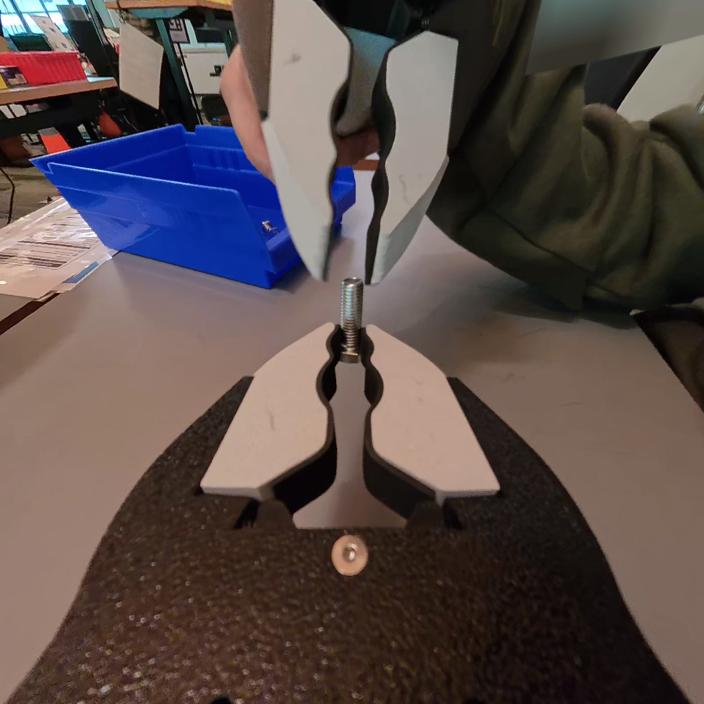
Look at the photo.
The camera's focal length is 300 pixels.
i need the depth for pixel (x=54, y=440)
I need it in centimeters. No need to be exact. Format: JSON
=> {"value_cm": 20}
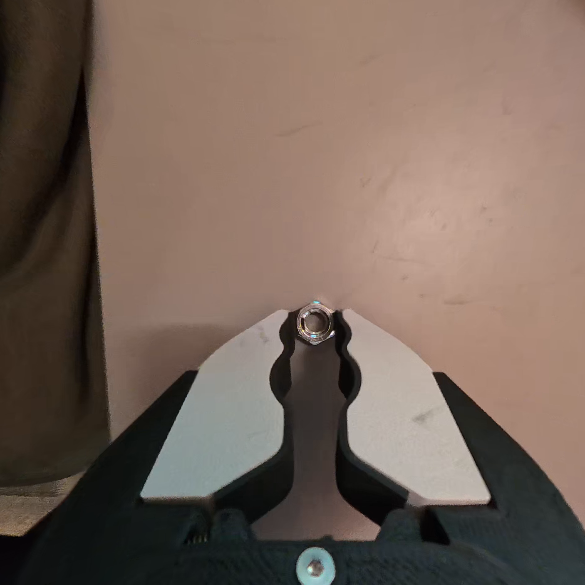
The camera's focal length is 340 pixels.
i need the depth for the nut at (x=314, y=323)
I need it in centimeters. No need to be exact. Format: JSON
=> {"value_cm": 14}
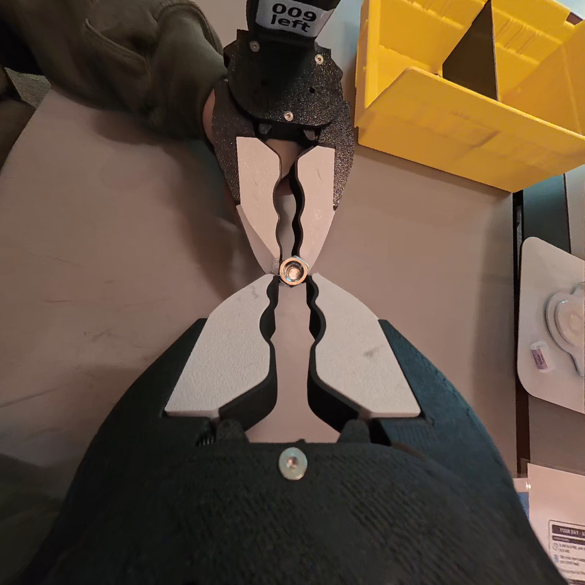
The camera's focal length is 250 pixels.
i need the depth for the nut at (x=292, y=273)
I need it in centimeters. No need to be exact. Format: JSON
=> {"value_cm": 15}
